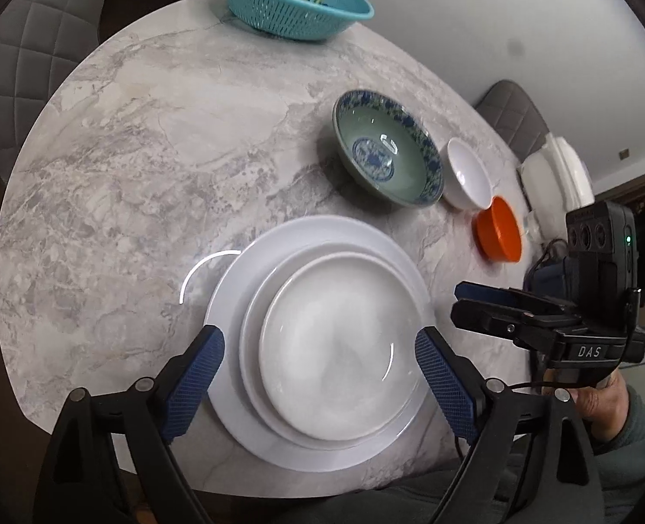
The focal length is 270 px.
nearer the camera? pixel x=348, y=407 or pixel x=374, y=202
pixel x=348, y=407

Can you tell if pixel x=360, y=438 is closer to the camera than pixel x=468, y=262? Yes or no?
yes

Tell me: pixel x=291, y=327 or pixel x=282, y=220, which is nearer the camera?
pixel x=291, y=327

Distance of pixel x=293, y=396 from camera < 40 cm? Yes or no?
yes

